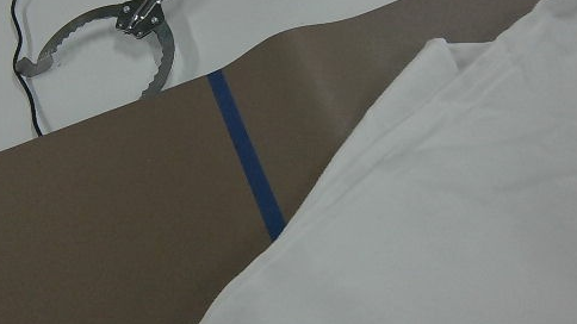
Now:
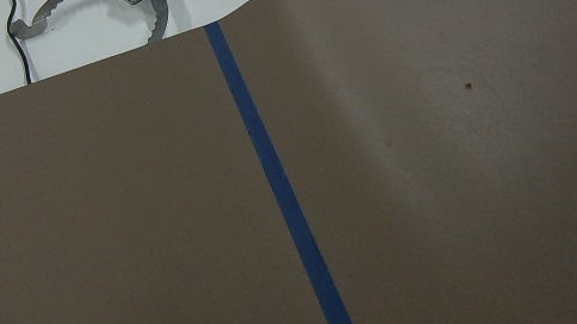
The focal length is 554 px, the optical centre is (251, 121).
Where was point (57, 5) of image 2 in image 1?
[63, 40]
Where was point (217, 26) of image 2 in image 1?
[221, 75]
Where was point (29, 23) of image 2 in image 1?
[34, 60]
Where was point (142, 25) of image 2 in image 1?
[149, 60]
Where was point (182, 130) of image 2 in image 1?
[185, 193]
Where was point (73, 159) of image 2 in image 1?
[72, 225]
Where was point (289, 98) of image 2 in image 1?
[295, 156]
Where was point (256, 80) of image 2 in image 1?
[261, 136]
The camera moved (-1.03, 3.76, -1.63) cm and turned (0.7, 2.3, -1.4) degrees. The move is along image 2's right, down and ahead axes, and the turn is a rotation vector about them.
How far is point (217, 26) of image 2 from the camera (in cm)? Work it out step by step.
In image 1: (221, 75)
Lens distortion: small
With the camera's turn undone = (221, 75) rotated by (-0.7, -2.3, 1.4) degrees = (200, 81)
Shift in y = 81 − 26 = 55 px
Pixels from centre = 81 − 121 = -40 px
Depth = (focal length × move down − pixels from centre × move ahead) / shift = (554 × 3.76 − (-40) × (-1.63)) / 55 = (2083.04 − 65.2) / 55 = 2017.84 / 55 = 36.7 cm
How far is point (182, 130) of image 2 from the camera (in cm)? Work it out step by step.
In image 1: (185, 193)
Lens distortion: small
With the camera's turn undone = (185, 193) rotated by (-0.7, -2.3, 1.4) degrees = (160, 198)
Shift in y = 198 − 130 = 68 px
Pixels from centre = 198 − 121 = 77 px
Depth = (focal length × move down − pixels from centre × move ahead) / shift = (554 × 3.76 − 77 × (-1.63)) / 68 = (2083.04 − (-125.51)) / 68 = 2208.55 / 68 = 32.5 cm
